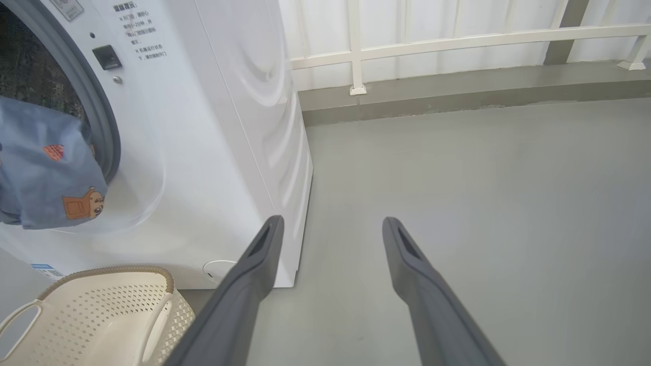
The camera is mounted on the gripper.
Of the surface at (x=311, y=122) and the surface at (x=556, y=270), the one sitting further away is the surface at (x=311, y=122).
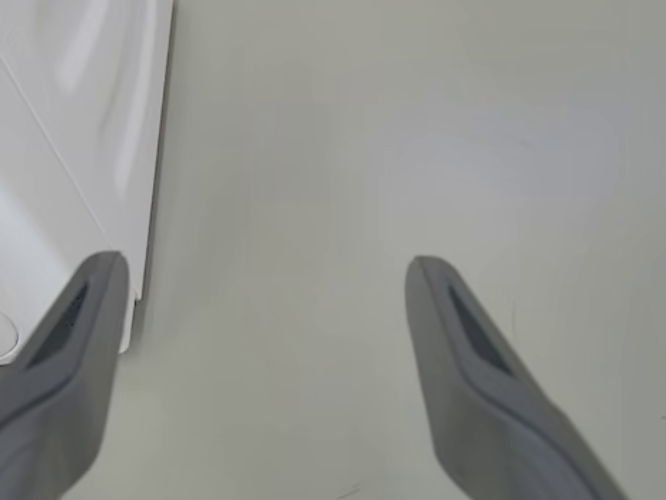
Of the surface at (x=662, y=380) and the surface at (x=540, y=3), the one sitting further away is the surface at (x=540, y=3).
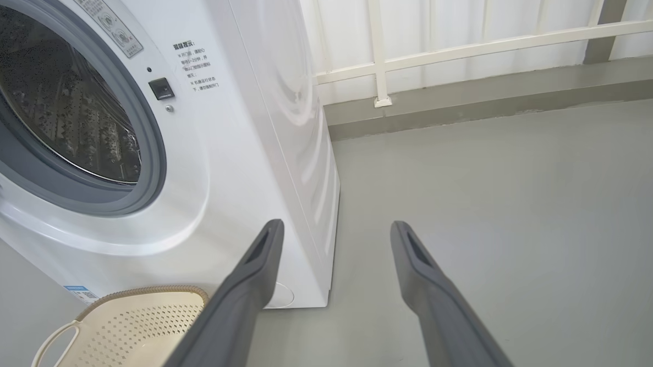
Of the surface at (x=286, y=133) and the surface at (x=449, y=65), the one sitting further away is the surface at (x=449, y=65).
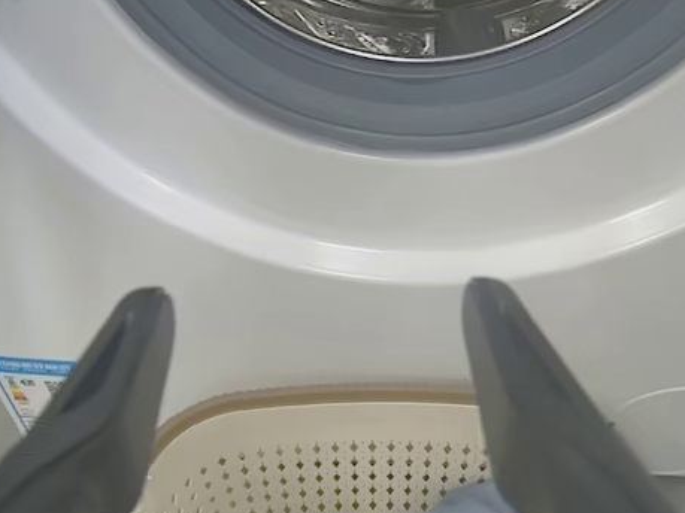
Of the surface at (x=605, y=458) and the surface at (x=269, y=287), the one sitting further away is the surface at (x=269, y=287).
